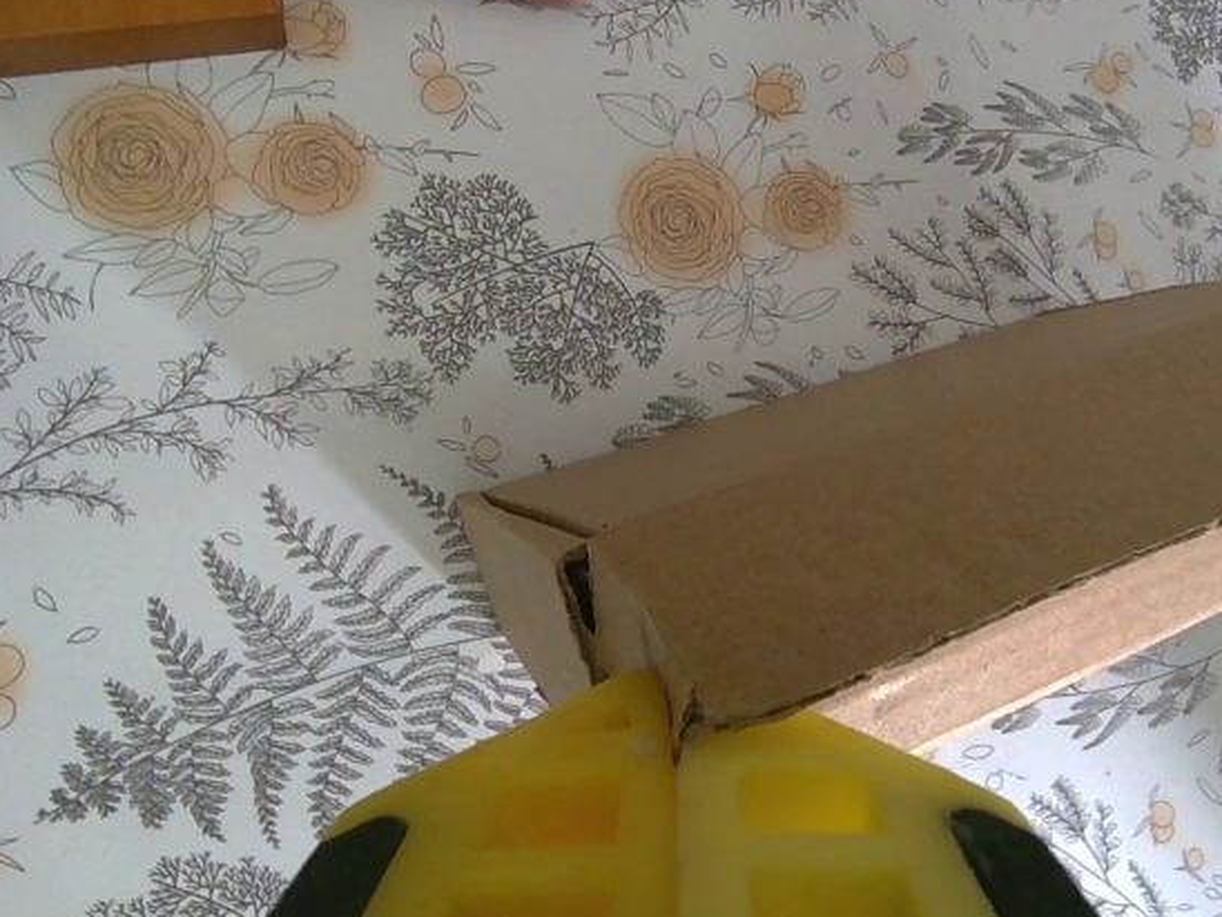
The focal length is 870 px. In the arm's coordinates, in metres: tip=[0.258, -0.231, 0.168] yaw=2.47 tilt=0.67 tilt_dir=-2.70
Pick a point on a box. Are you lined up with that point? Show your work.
Box: at (902, 547)
Where the gripper would land, going straight down: (503, 607)
Gap right in the image ≈ 0.023 m
Gap up in the image ≈ 0.018 m
Image right, in the arm's axes = (cos(yaw), sin(yaw)) = (cos(2.47), sin(2.47)) = (-0.783, 0.622)
Image up, in the arm's axes = (-sin(yaw), cos(yaw)) = (-0.622, -0.783)
Move = gap right × image right + gap up × image up = 0.023 × (-0.783, 0.622) + 0.018 × (-0.622, -0.783) = (-0.029, 0.000) m
Target = tip + move = (0.258, -0.231) + (-0.029, 0.000) = (0.229, -0.231) m
Length of the move = √((-0.029)² + 0.000²) = 0.029 m
Lined up (within 0.02 m)? 0.029 ≥ 0.02, so no
